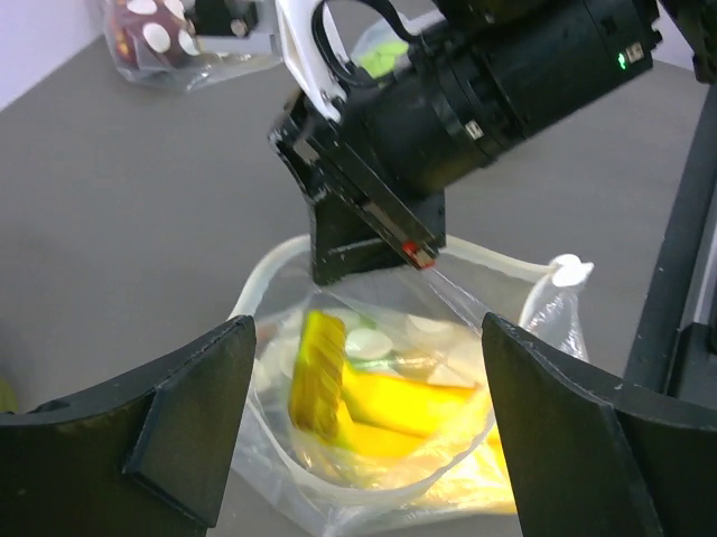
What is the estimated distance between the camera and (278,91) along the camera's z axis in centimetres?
50.6

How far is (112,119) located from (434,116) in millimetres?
454

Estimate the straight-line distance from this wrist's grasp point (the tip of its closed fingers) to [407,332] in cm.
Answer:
14.9

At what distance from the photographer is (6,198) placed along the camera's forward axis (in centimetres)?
44.0

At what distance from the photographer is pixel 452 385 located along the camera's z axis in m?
0.283

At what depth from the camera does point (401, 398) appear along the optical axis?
27.5 centimetres

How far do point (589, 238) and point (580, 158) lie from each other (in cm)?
9.9

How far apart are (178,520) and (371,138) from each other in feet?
0.508

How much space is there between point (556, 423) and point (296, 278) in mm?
209

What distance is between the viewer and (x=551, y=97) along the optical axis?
6.49 inches

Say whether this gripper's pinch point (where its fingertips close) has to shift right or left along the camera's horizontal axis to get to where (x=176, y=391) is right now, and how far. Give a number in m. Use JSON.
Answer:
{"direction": "left", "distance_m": 0.040}

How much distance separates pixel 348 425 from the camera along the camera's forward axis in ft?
0.878

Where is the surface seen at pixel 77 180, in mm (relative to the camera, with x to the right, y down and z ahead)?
(-297, -92, 450)

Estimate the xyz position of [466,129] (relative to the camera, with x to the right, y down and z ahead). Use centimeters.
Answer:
(4.2, -5.7, 17.7)

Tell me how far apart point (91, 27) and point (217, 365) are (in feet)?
2.064

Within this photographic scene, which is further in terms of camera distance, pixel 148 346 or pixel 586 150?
pixel 586 150

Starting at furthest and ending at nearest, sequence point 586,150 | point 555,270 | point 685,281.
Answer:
point 586,150 > point 685,281 > point 555,270

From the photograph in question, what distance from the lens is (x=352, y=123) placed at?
0.611 feet

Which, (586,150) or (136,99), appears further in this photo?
(136,99)

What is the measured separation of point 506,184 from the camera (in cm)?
43.9

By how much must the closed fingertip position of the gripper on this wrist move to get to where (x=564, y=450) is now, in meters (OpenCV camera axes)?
(0.039, 0.017, -0.062)

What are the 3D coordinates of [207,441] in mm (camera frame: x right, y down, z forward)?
(-39, 43, 109)

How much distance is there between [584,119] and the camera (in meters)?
0.479

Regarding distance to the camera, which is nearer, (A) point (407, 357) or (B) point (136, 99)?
(A) point (407, 357)

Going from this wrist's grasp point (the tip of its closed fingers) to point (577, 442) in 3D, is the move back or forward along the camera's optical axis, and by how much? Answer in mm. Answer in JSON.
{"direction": "back", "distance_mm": 68}

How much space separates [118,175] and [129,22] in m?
0.164

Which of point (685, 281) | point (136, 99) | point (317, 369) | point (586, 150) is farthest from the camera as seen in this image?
point (136, 99)
